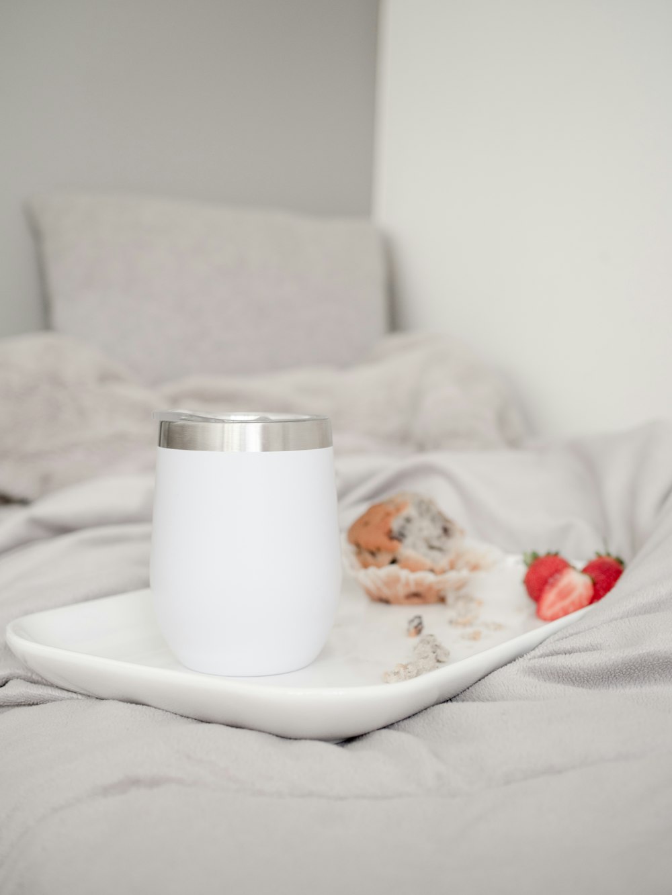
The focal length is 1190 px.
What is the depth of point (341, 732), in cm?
54.2
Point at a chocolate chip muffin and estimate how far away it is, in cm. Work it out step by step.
Position in the image: (406, 535)
Edge pixels: (348, 532), (462, 538)
Apparent span = √((462 - 348)² + (538 - 532)²) = 114 px
Physical span ≈ 7.1 cm
Distance = focal length · physical span / apparent span = 1190 · 7.1 / 114 = 74.1 cm
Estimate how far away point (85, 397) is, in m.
1.006
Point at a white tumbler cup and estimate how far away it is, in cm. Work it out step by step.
Position in the image: (246, 540)
Edge pixels: (242, 414), (247, 674)
Apparent span = √((247 - 242)² + (674 - 414)²) = 260 px
Physical span ≈ 12.4 cm
Distance = focal length · physical span / apparent span = 1190 · 12.4 / 260 = 56.8 cm
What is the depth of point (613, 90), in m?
0.989
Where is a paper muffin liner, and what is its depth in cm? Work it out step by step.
Position in the image: (422, 580)
Edge pixels: (359, 583), (501, 556)
Apparent span = √((501 - 359)² + (583 - 556)²) = 145 px
Physical span ≈ 8.7 cm
Distance = focal length · physical span / apparent span = 1190 · 8.7 / 145 = 71.4 cm
